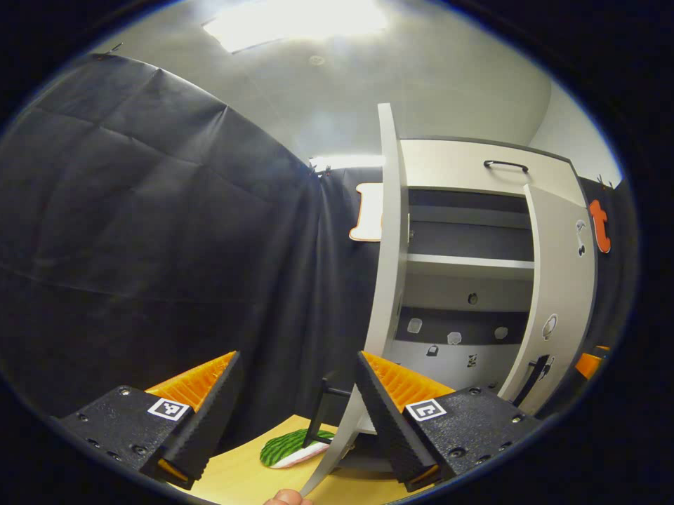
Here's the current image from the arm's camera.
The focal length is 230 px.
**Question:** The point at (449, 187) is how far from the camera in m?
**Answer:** That's 0.425 metres.

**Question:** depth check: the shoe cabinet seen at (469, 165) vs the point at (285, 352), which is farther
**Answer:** Looks like the point at (285, 352).

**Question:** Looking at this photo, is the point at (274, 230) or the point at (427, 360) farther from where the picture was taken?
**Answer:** The point at (274, 230).

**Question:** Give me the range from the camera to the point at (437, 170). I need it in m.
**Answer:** That's 0.443 metres.

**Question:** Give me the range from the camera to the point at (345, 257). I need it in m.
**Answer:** Depth: 1.145 metres.

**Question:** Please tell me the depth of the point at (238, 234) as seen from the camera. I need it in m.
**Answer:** The camera is 0.648 metres from the point at (238, 234).

